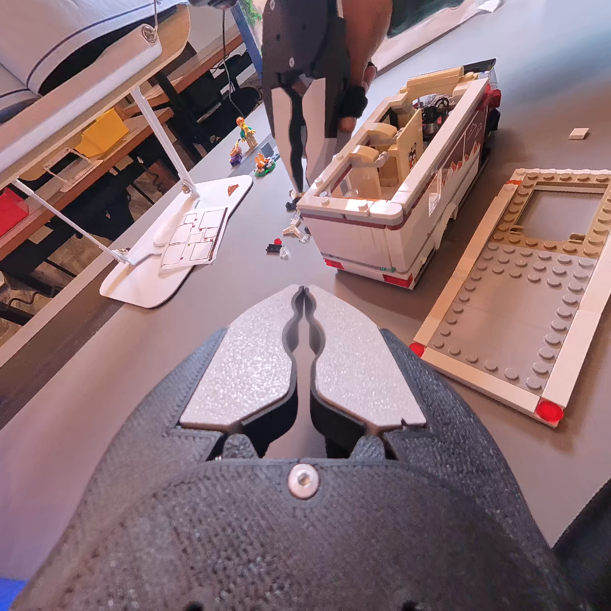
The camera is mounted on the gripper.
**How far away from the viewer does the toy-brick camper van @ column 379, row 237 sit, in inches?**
around 5.3 inches

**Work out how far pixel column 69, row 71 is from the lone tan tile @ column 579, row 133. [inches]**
around 15.3 inches

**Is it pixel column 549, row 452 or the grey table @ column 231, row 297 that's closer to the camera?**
pixel column 549, row 452

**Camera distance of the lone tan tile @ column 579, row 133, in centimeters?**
around 17.8 centimeters

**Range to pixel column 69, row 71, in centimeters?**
around 20.7 centimeters

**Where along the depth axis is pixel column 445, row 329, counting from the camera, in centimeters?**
around 14.0 centimeters

